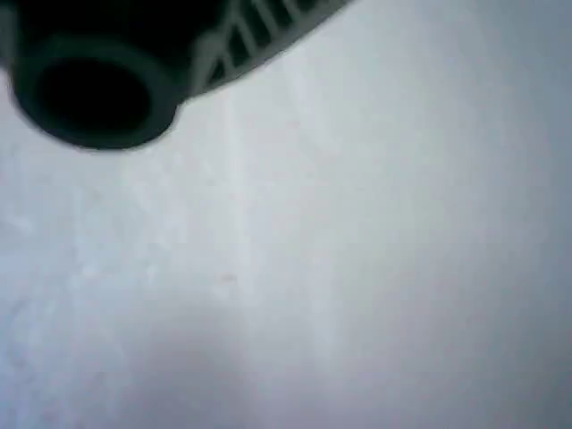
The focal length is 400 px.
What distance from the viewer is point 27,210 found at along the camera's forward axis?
0.21 meters

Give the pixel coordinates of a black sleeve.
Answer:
[94,94]
